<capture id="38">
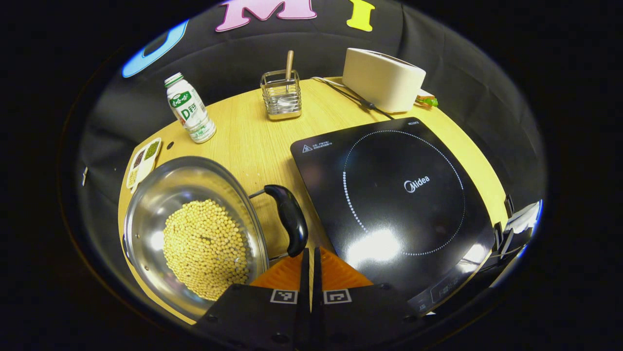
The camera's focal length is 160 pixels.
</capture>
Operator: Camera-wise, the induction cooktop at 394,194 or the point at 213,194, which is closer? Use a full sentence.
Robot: In the comparison between the induction cooktop at 394,194 and the point at 213,194, the closer to the camera is the induction cooktop at 394,194.
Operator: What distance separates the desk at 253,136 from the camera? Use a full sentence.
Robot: The range from the camera to the desk at 253,136 is 11.3 inches.
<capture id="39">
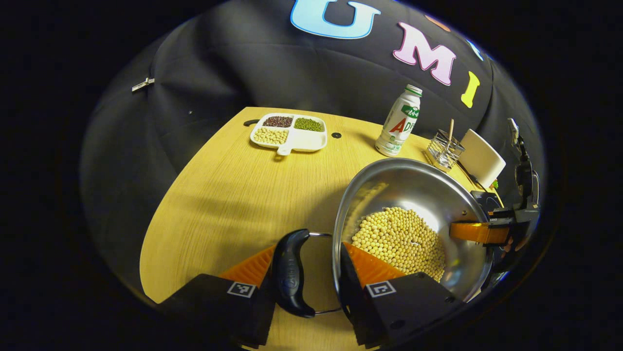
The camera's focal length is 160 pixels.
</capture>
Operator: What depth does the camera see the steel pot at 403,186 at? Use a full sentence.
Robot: In this image, the depth of the steel pot at 403,186 is roughly 8.4 inches.
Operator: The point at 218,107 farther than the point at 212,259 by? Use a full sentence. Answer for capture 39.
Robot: Subtracting the depth of the point at 212,259 from that of the point at 218,107 gives 12.2 inches.
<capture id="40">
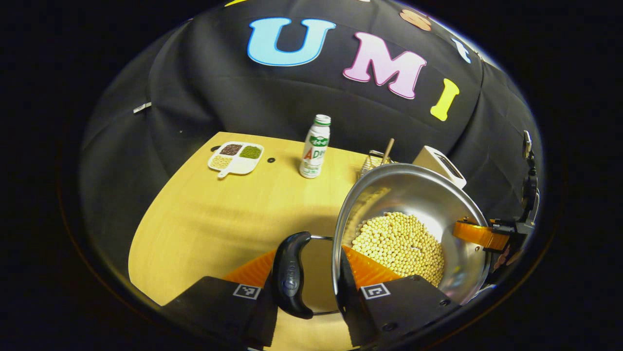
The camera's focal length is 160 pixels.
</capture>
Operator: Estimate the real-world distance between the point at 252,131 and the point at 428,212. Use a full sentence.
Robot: The Euclidean distance from the point at 252,131 to the point at 428,212 measures 27.4 inches.
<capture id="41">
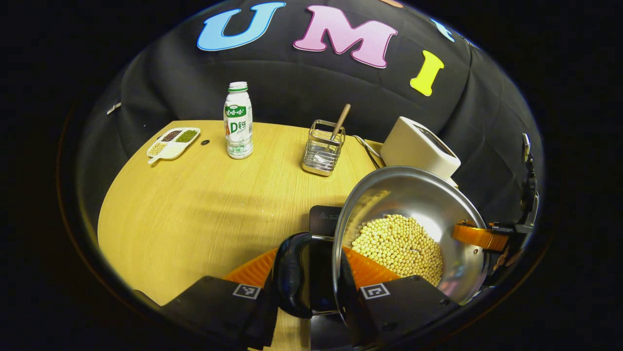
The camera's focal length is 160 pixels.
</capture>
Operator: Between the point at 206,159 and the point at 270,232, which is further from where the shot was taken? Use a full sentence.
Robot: Comparing how far the point at 270,232 and the point at 206,159 are from the camera, the farther is the point at 206,159.
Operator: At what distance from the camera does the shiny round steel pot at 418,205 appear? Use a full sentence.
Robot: By my estimate, the shiny round steel pot at 418,205 is 8.7 inches from the camera.
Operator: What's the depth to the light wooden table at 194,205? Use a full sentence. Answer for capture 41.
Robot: The distance from the camera to the light wooden table at 194,205 comes out to 9.2 inches.
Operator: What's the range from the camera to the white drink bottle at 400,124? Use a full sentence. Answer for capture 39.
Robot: The camera is separated from the white drink bottle at 400,124 by 11.0 inches.
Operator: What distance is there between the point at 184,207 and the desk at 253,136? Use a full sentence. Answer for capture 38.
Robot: The distance from the point at 184,207 to the desk at 253,136 is 7.8 inches.
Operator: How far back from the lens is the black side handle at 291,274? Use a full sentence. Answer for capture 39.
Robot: The distance from the camera to the black side handle at 291,274 is 3.4 inches.
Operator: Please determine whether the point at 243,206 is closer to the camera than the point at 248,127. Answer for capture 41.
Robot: Yes.
